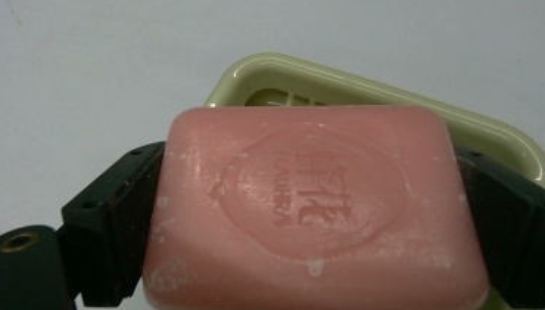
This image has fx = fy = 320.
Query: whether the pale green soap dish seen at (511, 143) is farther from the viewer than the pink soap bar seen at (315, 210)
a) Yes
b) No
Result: a) Yes
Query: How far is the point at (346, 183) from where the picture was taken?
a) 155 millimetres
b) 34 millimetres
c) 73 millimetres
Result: c) 73 millimetres
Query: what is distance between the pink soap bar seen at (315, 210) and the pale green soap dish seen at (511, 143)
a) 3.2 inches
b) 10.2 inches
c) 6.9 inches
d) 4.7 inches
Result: a) 3.2 inches
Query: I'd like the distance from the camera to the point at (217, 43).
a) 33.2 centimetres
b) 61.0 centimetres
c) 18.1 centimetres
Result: c) 18.1 centimetres
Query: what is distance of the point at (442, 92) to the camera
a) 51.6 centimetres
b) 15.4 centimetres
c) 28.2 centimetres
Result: b) 15.4 centimetres
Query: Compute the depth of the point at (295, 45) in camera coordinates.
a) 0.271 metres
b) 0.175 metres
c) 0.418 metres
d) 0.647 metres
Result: b) 0.175 metres
